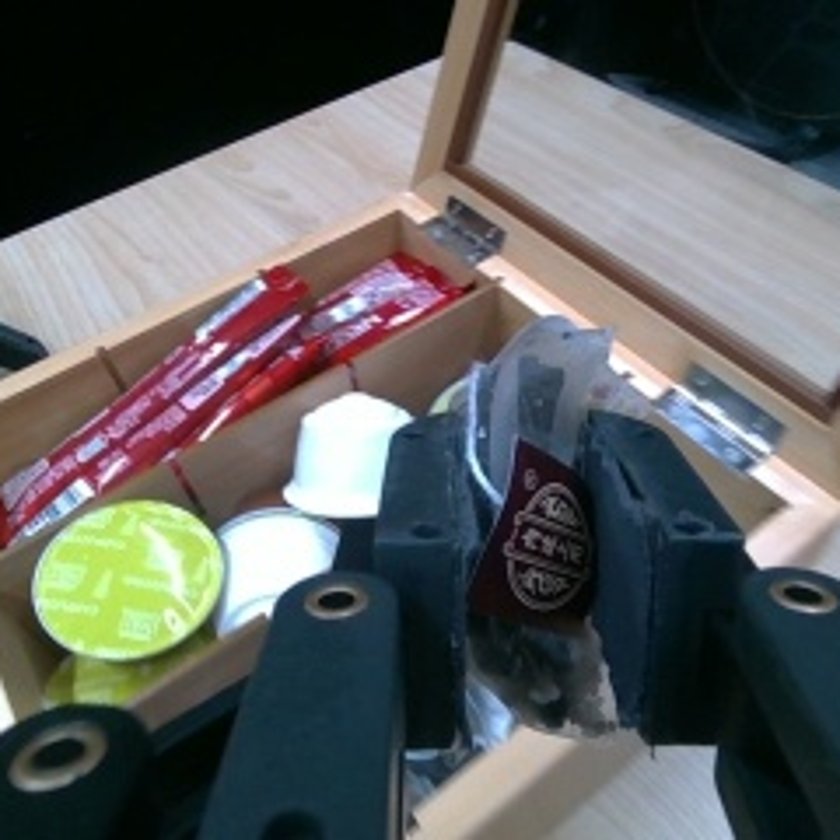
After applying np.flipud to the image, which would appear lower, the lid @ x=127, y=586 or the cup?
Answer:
The cup.
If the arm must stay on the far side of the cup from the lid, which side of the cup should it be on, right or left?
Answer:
Right.
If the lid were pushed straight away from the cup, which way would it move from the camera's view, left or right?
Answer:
Left.
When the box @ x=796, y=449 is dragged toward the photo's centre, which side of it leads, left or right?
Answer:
Left.
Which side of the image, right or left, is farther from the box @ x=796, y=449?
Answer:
Left.
